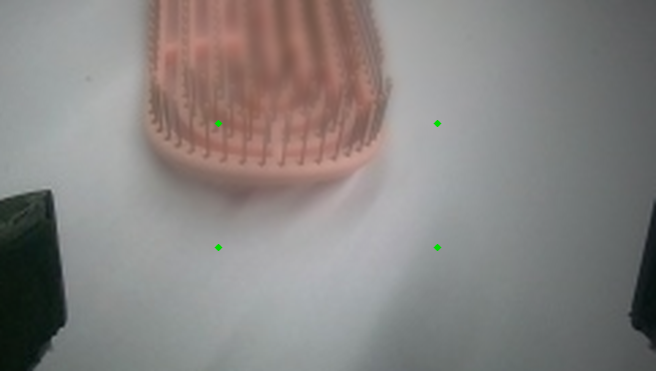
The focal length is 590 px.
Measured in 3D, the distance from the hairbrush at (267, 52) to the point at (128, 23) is 5.7 cm.
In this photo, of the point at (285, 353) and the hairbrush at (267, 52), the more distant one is the hairbrush at (267, 52).
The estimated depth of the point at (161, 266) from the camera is 15.2 cm.
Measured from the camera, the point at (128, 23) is 20.1 cm away.
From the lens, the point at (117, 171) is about 16.6 cm away.
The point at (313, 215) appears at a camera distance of 16.8 cm.
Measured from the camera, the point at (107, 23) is 19.9 cm away.
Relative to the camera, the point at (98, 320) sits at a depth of 14.1 cm.
